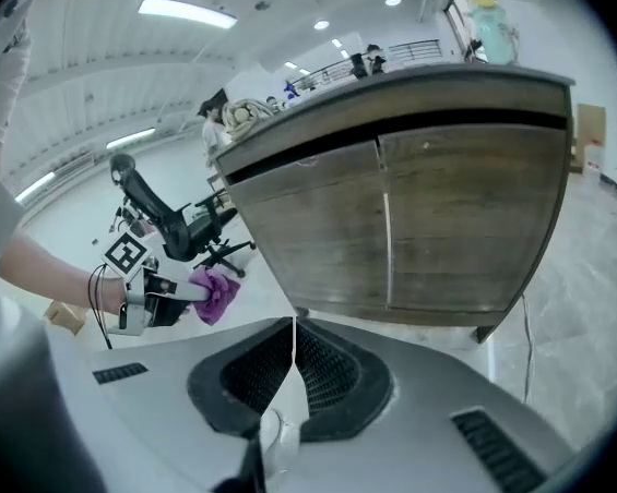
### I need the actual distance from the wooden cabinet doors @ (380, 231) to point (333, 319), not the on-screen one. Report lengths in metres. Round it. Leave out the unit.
0.52

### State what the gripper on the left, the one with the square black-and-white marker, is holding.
A purple cloth

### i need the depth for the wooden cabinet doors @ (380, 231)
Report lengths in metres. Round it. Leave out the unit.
0.33

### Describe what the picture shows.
A wide-angle view of a bright indoor room shows a dark wooden cabinet, a black office chair, and an arm at the left with a marker-tagged gripper holding a purple cloth.

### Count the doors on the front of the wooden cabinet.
Two doors

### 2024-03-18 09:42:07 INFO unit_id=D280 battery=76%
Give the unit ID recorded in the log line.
D280

